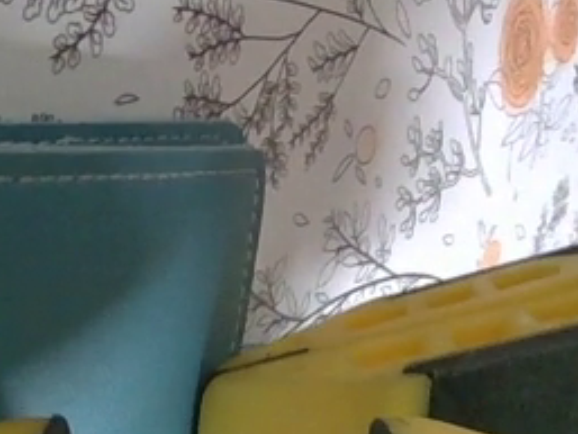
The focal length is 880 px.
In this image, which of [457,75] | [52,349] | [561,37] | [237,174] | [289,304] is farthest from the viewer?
[561,37]

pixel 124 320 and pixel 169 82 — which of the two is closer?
pixel 124 320

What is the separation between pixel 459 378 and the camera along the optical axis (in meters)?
0.104

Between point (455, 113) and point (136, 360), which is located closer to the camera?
point (136, 360)

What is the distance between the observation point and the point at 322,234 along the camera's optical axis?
18.9 cm

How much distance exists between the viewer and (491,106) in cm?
25.7

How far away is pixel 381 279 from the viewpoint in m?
0.216

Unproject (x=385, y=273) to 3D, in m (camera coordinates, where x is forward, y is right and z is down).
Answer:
(0.217, 0.023, 0.013)

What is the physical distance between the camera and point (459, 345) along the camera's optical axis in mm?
117

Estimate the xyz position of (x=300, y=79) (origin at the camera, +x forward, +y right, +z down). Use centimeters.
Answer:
(17.1, 0.2, -2.7)

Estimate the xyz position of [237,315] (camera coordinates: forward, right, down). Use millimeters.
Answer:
(139, -8, 15)

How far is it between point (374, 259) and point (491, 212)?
73 millimetres

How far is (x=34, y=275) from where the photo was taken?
0.322 feet

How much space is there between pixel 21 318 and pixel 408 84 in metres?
0.134

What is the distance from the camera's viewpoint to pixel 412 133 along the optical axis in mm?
216

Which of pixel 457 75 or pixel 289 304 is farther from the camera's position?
pixel 457 75

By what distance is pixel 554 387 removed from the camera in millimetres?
104

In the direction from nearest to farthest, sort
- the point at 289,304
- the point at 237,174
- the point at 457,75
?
1. the point at 237,174
2. the point at 289,304
3. the point at 457,75

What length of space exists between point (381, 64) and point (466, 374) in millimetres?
106

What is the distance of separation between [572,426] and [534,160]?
201 millimetres

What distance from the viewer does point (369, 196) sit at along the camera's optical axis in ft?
0.667

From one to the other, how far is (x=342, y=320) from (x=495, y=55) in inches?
5.30

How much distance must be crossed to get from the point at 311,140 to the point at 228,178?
0.183ft
